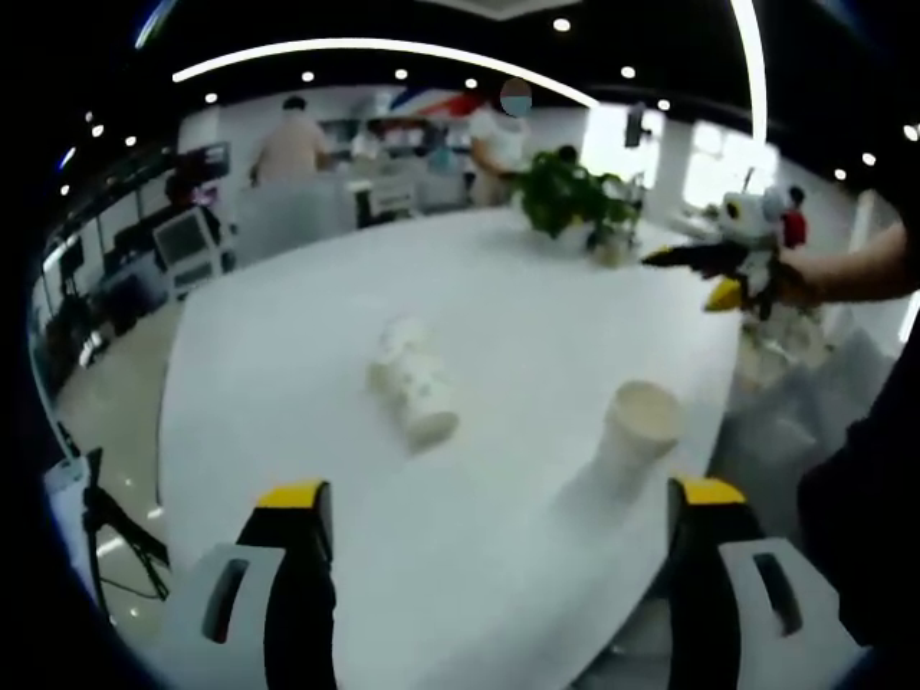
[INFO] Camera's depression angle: 36°
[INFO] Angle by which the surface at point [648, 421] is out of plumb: 88°
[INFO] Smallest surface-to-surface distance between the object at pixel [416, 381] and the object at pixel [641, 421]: 13.6 centimeters
